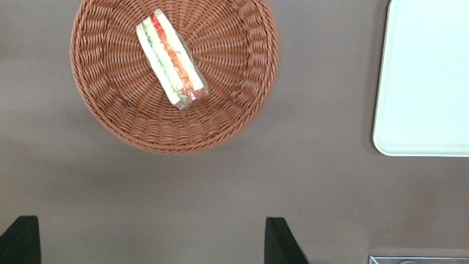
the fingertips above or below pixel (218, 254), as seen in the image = above
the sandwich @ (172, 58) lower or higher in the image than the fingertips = higher
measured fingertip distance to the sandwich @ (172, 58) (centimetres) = 35
